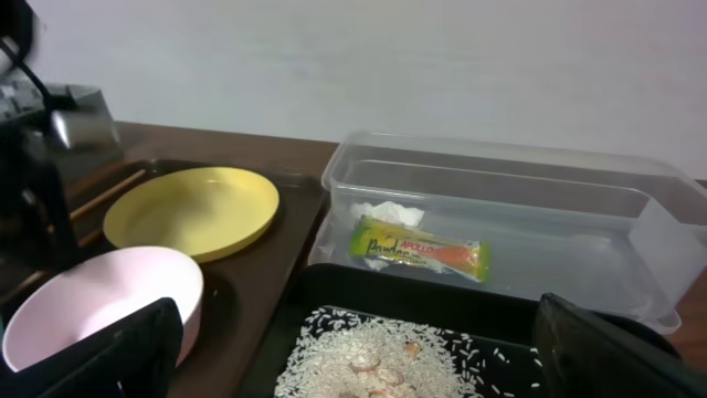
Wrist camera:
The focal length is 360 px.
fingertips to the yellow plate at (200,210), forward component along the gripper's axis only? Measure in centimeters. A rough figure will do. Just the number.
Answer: 31
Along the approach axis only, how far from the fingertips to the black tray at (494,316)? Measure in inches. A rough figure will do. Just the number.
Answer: 6
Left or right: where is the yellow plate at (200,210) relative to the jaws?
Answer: left
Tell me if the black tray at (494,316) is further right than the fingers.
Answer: Yes
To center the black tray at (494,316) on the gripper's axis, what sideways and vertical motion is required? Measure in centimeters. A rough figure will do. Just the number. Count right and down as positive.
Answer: (11, 13)
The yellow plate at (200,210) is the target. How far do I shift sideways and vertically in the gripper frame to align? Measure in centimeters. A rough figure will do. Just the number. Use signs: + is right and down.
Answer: (-18, 12)
